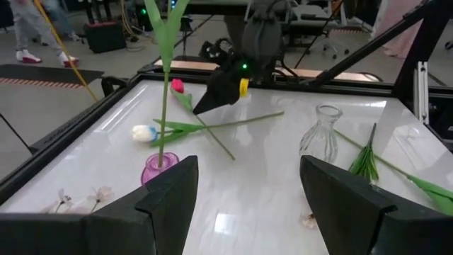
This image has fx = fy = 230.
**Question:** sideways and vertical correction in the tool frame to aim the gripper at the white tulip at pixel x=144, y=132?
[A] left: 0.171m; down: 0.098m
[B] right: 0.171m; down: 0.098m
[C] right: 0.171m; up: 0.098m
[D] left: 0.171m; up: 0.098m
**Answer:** A

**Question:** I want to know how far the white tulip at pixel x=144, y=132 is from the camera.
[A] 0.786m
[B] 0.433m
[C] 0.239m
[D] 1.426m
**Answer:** B

